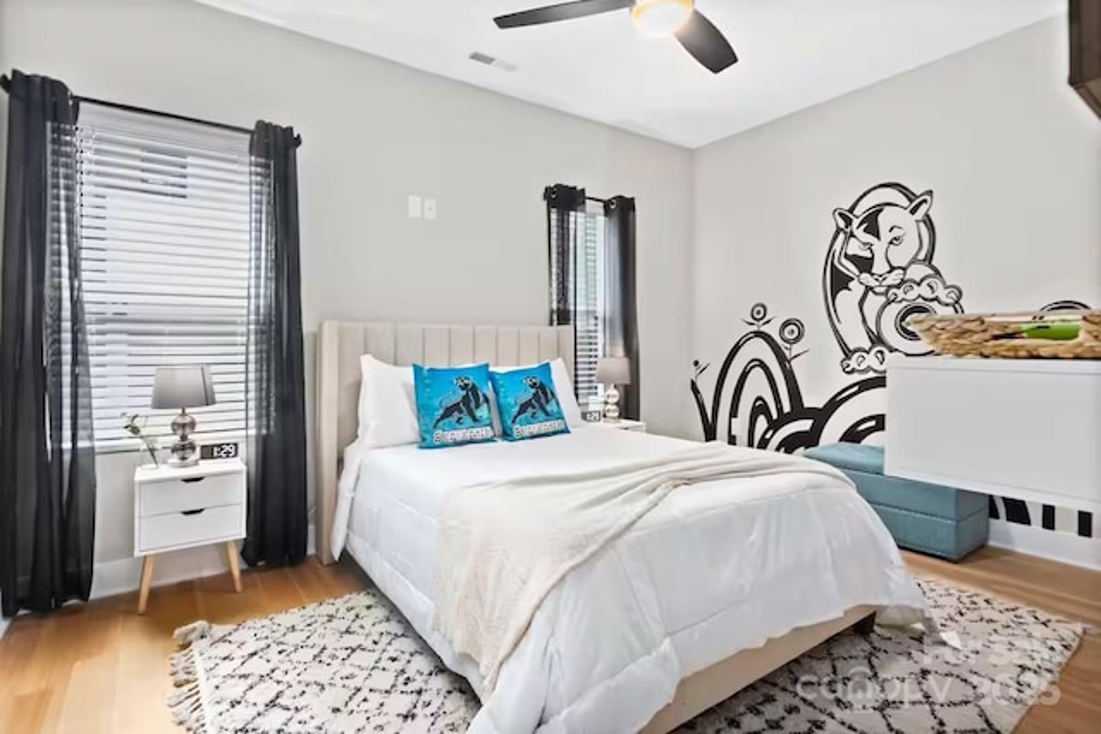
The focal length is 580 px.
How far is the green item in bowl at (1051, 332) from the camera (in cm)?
105.2
